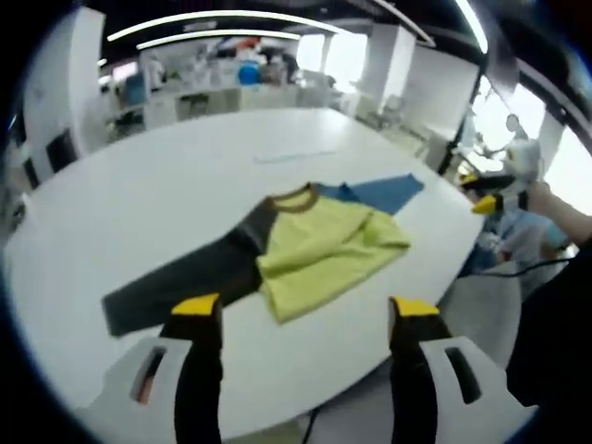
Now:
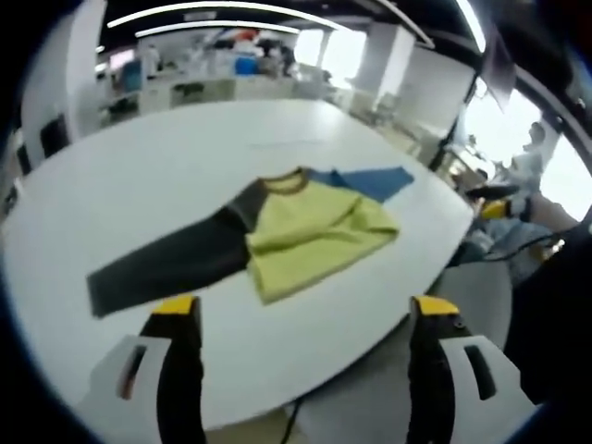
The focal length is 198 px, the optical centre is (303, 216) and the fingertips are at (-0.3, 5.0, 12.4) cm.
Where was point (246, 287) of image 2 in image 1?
[260, 308]
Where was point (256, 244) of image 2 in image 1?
[268, 266]
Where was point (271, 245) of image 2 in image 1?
[283, 266]
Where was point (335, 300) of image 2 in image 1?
[347, 317]
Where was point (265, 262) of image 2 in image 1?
[277, 283]
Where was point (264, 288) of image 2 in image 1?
[277, 309]
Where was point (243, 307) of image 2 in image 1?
[258, 328]
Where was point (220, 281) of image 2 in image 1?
[235, 302]
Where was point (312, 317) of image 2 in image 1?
[325, 335]
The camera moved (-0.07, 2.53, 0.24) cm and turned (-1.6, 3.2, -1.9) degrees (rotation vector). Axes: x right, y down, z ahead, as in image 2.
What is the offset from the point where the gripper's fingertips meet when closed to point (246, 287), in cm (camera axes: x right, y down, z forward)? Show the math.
In image 1: (260, 308)
Lens distortion: too large to triangulate
Depth ~ 26.7 cm
Right of the camera ~ -8.4 cm
Down from the camera ~ 10.3 cm
From the fingertips = (right, down, depth) - fingertips = (-8.4, 10.3, 26.7) - (-0.3, 5.0, 12.4) = (-8.1, 5.3, 14.3) cm
Between the fingers? no
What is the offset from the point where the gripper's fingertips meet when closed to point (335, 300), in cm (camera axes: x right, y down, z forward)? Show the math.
In image 1: (347, 317)
Lens distortion: too large to triangulate
Depth ~ 28.3 cm
Right of the camera ~ 4.9 cm
Down from the camera ~ 12.9 cm
From the fingertips = (right, down, depth) - fingertips = (4.9, 12.9, 28.3) - (-0.3, 5.0, 12.4) = (5.2, 7.9, 15.9) cm
Between the fingers? no
